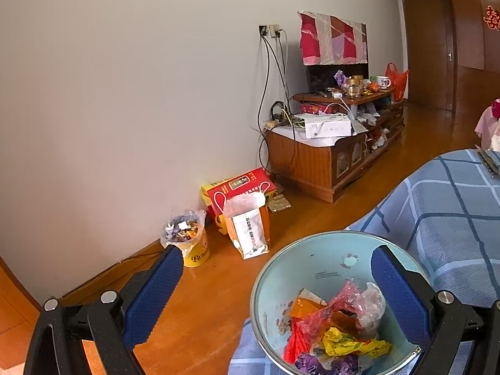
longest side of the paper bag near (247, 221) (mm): 300
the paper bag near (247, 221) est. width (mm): 189
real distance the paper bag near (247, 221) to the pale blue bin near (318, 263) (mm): 680
